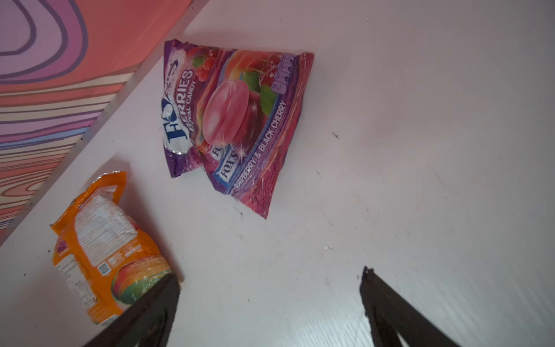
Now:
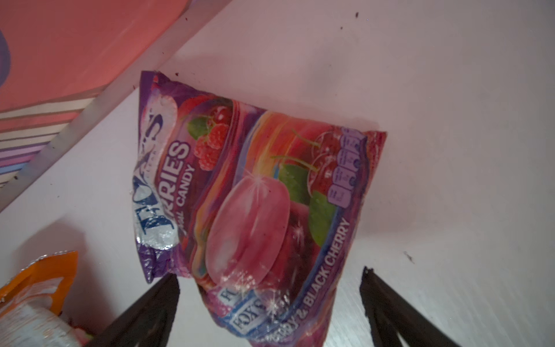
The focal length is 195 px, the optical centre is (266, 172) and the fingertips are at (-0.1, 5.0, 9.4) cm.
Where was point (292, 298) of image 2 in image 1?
[251, 146]
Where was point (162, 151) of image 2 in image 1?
[178, 77]
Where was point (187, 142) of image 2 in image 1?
[191, 69]
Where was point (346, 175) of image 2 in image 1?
[282, 75]
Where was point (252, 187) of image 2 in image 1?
[227, 86]
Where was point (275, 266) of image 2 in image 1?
[241, 127]
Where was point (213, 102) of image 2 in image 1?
[207, 48]
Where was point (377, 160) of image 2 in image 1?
[307, 69]
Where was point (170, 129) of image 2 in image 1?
[182, 65]
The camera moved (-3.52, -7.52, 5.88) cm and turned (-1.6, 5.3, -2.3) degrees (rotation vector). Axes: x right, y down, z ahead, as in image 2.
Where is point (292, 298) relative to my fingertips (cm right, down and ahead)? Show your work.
Same point in image 1: (251, 146)
Lens distortion: small
Corrected for the turn = (251, 146) rotated by (1.6, -5.3, 2.3) degrees = (234, 139)
Parallax in y = 139 - 298 = -159 px
Pixels from centre = 139 - 172 = -33 px
Depth = (focal length · move down - pixels from centre · move ahead) / parallax = (195 · (-7.52) - (-33) · 5.88) / (-159) = (-1466.4 - (-194.04)) / (-159) = -1272.36 / (-159) = 8.0 cm
Right of the camera ≈ 1.1 cm
Down from the camera ≈ 4.9 cm
From the fingertips = (right, down, depth) - fingertips = (1.1, 4.9, 8.0) - (-0.1, 5.0, 9.4) = (1.2, -0.1, -1.4) cm
Would the fingertips close on that exact spot? yes
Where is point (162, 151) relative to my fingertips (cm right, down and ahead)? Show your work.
Same point in image 1: (178, 77)
Lens distortion: small, but non-square pixels can throw off triangulation
Depth ≈ 10.1 cm
Right of the camera = (x - centre x) · depth / focal length = (162 - 266) · 10.1 / 195 = -5.4 cm
Down from the camera = (y - centre y) · depth / focal length = (151 - 172) · 10.1 / 195 = -1.1 cm
From the fingertips = (right, down, depth) - fingertips = (-5.4, -1.1, 10.1) - (-0.1, 5.0, 9.4) = (-5.3, -6.1, 0.7) cm
Would the fingertips close on that exact spot? no
